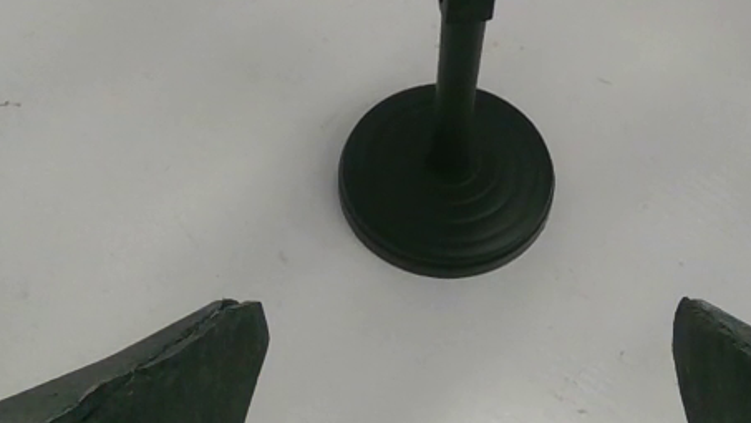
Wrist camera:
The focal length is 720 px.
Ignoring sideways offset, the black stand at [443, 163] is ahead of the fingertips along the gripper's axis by 17 cm.
